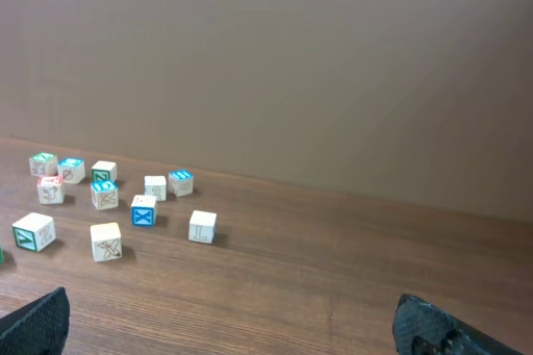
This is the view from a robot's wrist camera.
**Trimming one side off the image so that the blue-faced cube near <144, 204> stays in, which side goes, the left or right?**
right

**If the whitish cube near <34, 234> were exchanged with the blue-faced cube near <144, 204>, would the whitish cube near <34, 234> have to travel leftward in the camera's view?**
no

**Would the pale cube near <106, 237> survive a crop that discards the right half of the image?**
yes

